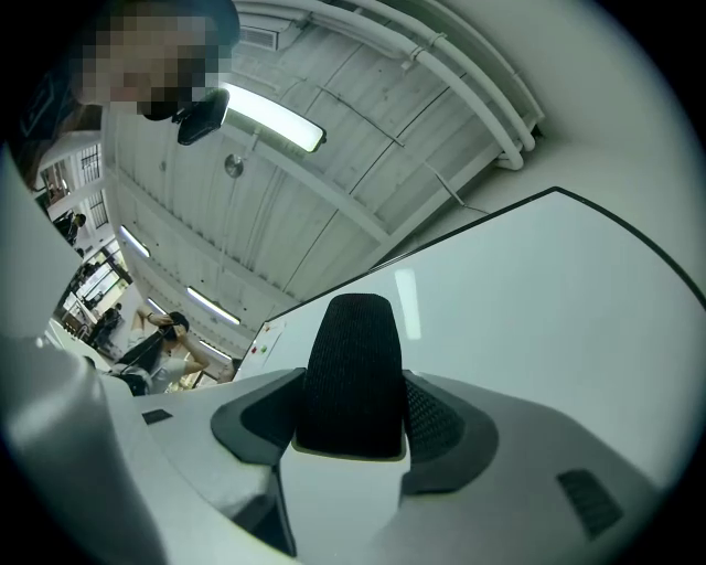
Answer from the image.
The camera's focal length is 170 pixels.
pixel x=344, y=380 further from lens than pixel x=216, y=211
1) No
2) Yes
Answer: 1) No
In this photo, does pixel x=226, y=334 lie less than 2 metres from the point the shot was taken from?
1) Yes
2) No
Answer: 2) No
Estimate, in the real 3D scene, the distance from the eraser @ x=353, y=375 to pixel x=365, y=182.
1) 1.60 metres
2) 3.44 metres
3) 7.41 metres
Answer: 1) 1.60 metres
